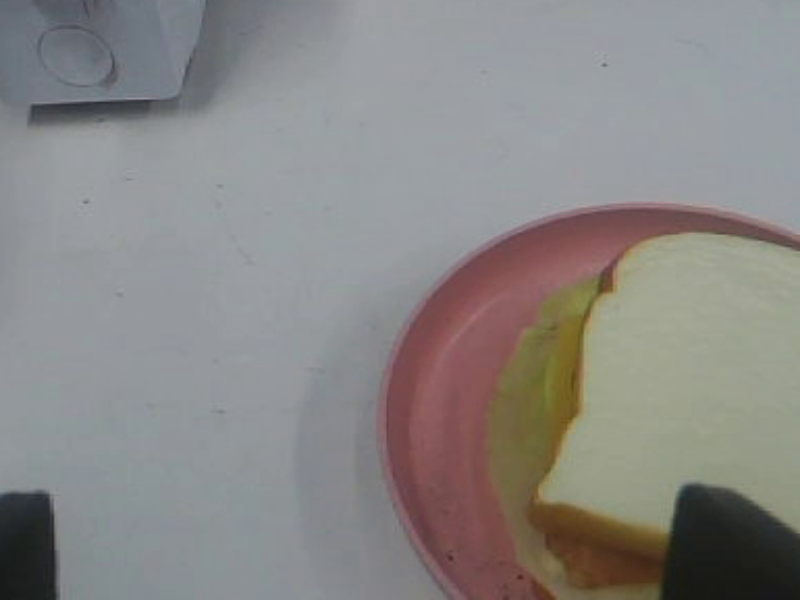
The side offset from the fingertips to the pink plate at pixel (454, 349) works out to 4 centimeters to the right.
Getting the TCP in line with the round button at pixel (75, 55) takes 13 centimeters to the left and 0 centimeters up.
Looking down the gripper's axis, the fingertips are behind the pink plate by 28 centimeters.
